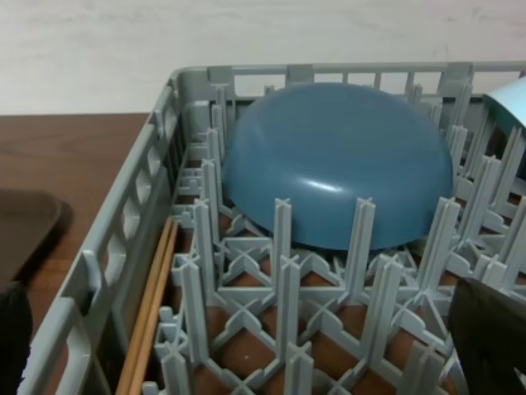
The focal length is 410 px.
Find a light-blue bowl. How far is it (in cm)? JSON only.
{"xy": [334, 144], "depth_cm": 31.3}
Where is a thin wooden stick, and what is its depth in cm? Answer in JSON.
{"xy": [135, 343], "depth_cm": 25.0}
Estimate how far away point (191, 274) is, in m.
0.218
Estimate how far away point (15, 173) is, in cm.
47.6
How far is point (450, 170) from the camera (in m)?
0.317
